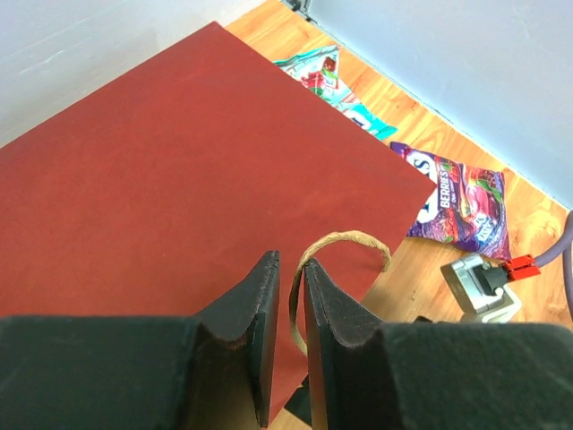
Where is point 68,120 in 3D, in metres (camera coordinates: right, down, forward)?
(-0.164, -0.072, 0.254)

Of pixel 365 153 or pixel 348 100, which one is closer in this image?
pixel 365 153

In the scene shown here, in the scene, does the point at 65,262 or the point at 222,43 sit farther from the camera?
the point at 222,43

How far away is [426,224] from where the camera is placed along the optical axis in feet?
1.342

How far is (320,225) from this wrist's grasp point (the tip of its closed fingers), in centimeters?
10.3

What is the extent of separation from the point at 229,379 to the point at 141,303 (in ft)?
0.579

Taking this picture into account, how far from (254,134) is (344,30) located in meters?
0.422

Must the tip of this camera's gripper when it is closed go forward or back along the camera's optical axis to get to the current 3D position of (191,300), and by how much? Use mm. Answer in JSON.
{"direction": "forward", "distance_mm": 65}

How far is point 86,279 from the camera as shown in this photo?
21.0cm

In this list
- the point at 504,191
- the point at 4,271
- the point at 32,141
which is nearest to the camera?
the point at 4,271

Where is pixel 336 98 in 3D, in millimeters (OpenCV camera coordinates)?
(59, -161, 468)

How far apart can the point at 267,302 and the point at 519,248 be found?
471 millimetres

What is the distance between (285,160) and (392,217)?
9.1 centimetres

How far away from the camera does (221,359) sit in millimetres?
45

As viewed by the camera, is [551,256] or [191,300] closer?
[191,300]

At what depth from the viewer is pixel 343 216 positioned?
25.3cm

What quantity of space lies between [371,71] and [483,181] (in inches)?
9.06

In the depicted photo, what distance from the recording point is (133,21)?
37.2 centimetres

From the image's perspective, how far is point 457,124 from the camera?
1.901 feet

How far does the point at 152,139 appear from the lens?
26.0 centimetres

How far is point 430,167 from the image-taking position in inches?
17.30

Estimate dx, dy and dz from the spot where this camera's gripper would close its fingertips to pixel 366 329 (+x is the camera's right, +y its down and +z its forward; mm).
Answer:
(17, 5, -75)

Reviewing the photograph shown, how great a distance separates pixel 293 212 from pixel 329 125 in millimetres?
90

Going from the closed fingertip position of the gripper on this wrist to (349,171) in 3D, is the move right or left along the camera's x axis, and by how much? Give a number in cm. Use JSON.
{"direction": "right", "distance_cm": 4.6}

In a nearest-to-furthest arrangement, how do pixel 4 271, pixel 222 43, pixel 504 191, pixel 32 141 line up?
pixel 4 271 → pixel 32 141 → pixel 222 43 → pixel 504 191

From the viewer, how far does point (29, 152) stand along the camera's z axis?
239 millimetres

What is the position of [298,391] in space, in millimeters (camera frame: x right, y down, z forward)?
(5, 119, 238)
